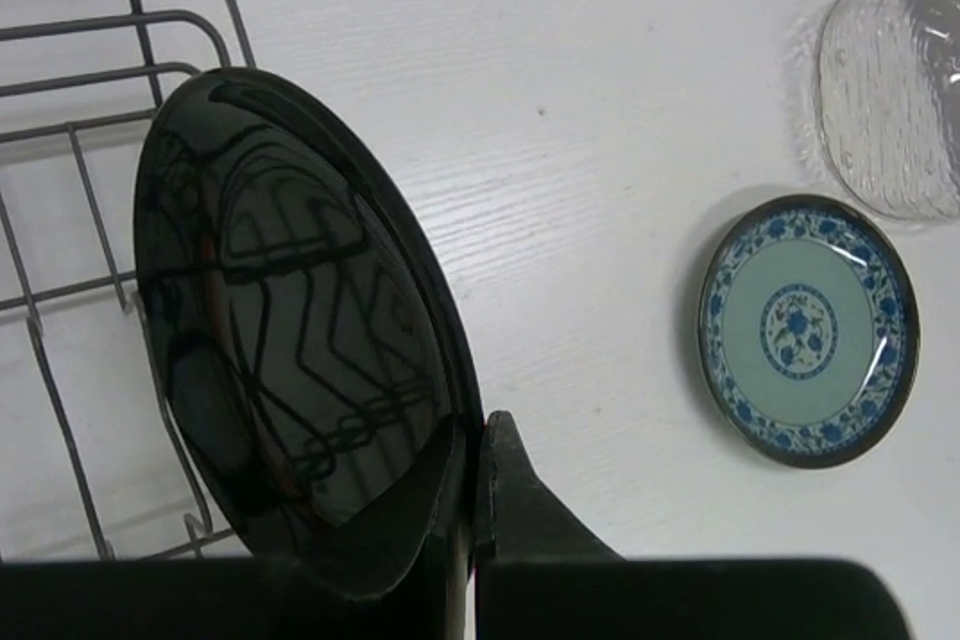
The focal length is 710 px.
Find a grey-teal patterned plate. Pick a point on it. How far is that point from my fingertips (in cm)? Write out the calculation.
Where the fingertips would meet: at (480, 428), depth ≈ 14.9 cm
Grey-teal patterned plate: at (810, 318), depth ≈ 40.5 cm
Forward = object depth − fingertip depth = 40.5 − 14.9 = 25.6 cm
Right of the fingertips ≈ 18.0 cm
Down from the fingertips ≈ -3.0 cm
Total distance = √(forward² + right² + down²) = √(25.6² + 18.0² + (-3.0)²) = 31.4 cm
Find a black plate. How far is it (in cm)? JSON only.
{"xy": [312, 354], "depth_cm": 18.3}
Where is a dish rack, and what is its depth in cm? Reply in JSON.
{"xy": [33, 135], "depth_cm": 28.2}
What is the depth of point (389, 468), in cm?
17.9
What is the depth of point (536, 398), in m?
0.35
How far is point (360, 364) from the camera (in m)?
0.17
